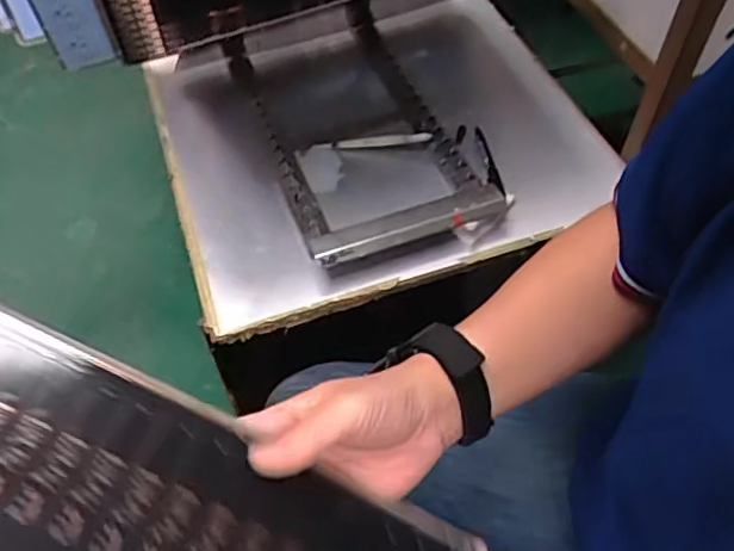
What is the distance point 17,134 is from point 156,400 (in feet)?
4.974

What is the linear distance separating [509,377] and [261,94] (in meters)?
0.514

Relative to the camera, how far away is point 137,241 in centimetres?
144.8

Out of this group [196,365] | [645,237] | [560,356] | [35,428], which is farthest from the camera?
[196,365]

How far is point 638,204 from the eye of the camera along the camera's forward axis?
0.392 meters

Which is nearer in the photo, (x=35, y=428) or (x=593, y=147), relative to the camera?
(x=35, y=428)

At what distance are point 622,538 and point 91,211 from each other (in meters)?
1.273

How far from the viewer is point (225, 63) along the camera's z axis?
0.844 meters

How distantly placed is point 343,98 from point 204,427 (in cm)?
60.3

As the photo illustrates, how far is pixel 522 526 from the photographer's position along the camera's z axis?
0.546 m

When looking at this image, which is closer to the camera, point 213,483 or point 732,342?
point 732,342

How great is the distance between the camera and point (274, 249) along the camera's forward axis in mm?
684

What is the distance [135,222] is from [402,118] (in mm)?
805

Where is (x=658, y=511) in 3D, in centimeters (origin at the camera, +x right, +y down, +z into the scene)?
(15.4, 12.5, 36.0)

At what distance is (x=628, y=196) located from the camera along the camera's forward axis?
0.407 metres

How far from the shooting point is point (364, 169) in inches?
30.24

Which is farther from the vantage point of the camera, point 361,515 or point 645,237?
point 645,237

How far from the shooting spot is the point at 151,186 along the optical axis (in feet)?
4.378

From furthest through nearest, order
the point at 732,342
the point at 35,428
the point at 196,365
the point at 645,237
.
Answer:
the point at 196,365
the point at 645,237
the point at 35,428
the point at 732,342

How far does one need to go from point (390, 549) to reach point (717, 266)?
0.657 ft

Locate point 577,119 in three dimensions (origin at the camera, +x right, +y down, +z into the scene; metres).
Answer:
(0.212, -0.157, 0.686)

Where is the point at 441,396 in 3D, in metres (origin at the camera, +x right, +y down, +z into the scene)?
(0.041, 0.067, 0.378)

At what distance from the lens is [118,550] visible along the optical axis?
294 millimetres
